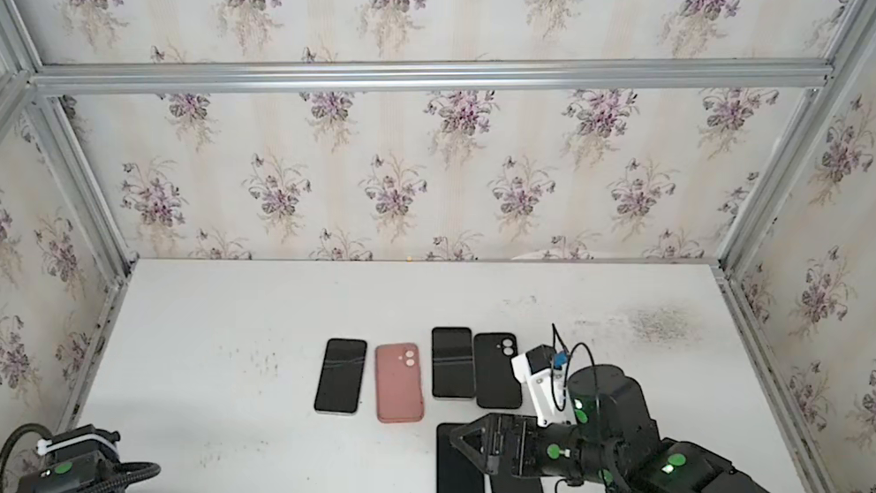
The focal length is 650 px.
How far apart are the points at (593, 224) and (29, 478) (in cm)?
101.6
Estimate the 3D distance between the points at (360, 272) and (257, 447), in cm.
42.4
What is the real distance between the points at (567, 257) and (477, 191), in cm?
23.9
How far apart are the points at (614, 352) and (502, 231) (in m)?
0.317
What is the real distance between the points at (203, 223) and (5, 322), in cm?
39.3
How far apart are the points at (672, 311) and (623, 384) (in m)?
0.633
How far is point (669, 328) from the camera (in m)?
1.149
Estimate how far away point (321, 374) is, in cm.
106.3
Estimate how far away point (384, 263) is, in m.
1.262
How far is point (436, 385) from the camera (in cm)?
105.6
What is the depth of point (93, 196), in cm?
112.6
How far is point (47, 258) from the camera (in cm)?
104.5
